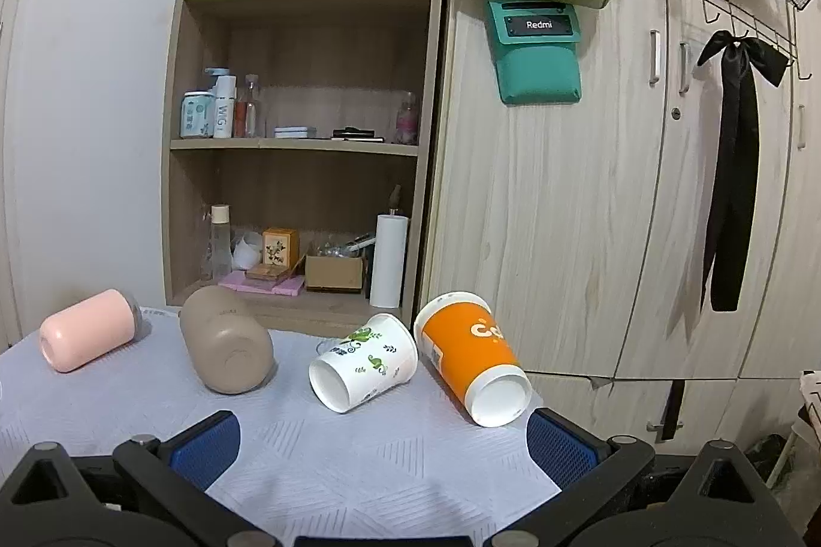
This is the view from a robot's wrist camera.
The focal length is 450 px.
If I drag the orange paper cup near column 455, row 331 straight away from the taupe cup near column 229, row 347, which way does it move in the image, left or right?
right
Is pulling the orange paper cup near column 455, row 331 to the left in the photo a way to move it away from the taupe cup near column 229, row 347?
no
